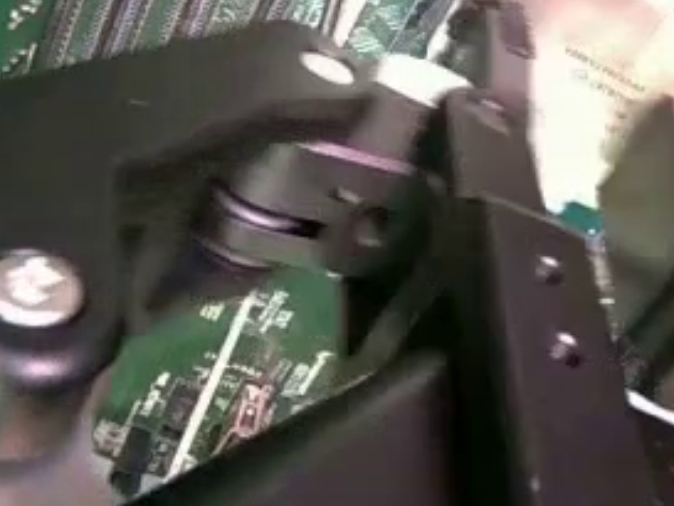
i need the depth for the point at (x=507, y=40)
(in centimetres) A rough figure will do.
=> 13
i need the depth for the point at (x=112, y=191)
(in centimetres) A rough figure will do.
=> 9
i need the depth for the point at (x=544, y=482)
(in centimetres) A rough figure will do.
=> 7
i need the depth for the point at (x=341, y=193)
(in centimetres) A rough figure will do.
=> 11
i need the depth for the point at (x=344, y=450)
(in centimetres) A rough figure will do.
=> 7
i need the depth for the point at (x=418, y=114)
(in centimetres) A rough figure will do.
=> 12
